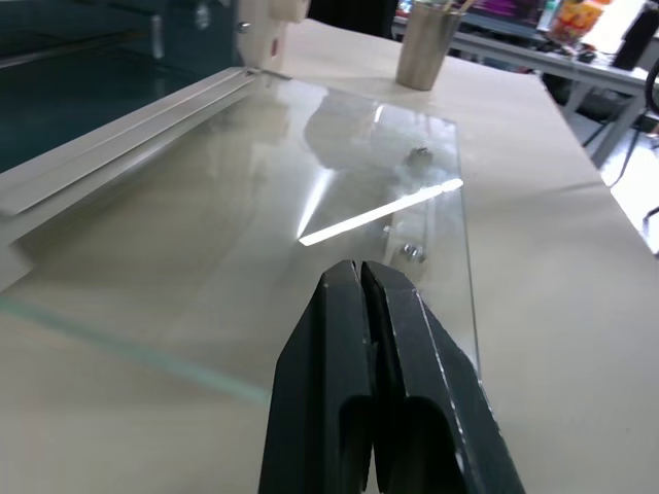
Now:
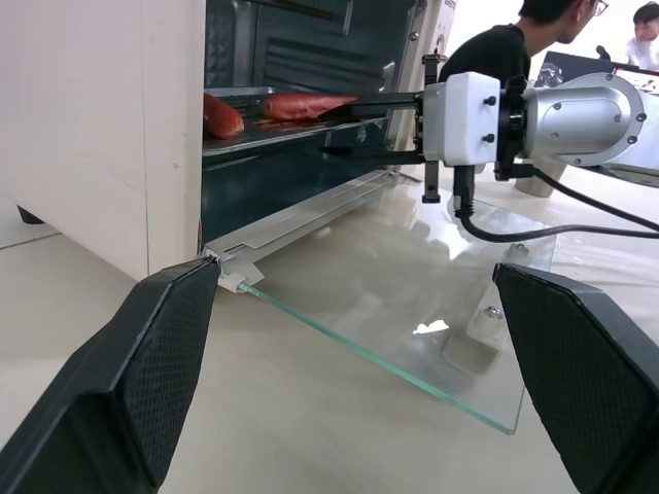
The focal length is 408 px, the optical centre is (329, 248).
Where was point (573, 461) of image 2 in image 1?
on the gripper
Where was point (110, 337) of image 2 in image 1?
on the gripper
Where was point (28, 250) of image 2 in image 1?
out of view
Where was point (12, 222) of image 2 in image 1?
out of view
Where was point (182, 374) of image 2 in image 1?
on the gripper
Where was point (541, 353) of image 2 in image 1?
on the gripper
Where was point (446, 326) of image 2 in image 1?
hidden
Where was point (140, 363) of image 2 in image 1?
on the gripper
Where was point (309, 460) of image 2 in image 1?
out of view
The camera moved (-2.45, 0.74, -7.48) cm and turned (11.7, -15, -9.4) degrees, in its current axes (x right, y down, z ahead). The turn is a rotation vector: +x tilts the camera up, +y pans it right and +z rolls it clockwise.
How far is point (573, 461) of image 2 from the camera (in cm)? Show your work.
In image 1: it moves with the camera, so can't triangulate
Depth ≈ 7.0 cm
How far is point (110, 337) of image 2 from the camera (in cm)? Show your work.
In image 1: it moves with the camera, so can't triangulate
Depth ≈ 6.2 cm
